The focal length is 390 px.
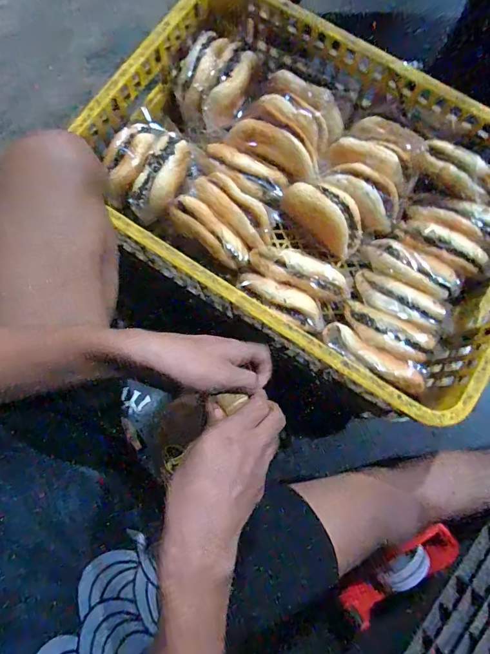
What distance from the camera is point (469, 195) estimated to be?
1.885 ft

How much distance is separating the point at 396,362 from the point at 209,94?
500 millimetres

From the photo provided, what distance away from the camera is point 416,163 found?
1.891 ft

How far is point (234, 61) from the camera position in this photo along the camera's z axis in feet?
1.979

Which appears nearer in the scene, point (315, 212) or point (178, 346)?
point (178, 346)

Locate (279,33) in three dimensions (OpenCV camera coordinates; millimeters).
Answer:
(55, -470, 623)

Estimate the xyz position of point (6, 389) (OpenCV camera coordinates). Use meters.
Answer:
(-0.183, 0.048, 0.297)

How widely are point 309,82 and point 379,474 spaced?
62.7cm

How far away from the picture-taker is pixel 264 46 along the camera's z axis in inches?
25.43

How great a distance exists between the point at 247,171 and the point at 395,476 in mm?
524

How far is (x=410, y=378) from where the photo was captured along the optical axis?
51.7 centimetres

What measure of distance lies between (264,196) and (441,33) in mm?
805

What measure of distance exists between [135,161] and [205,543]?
53.1cm

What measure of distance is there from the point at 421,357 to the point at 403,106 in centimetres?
38.5

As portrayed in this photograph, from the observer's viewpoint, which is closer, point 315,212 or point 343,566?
point 343,566

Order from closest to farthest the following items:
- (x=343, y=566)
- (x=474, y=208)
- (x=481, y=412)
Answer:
(x=343, y=566)
(x=474, y=208)
(x=481, y=412)

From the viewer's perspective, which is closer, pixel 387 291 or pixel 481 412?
pixel 387 291

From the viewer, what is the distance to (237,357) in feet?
1.097

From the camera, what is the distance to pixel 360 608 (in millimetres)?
602

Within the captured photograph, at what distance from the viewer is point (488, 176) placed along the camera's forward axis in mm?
559

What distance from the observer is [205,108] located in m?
0.622

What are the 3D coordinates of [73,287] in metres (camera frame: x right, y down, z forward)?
(-0.207, -0.047, 0.468)

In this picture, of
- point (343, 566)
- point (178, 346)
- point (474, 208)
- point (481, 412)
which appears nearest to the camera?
point (178, 346)
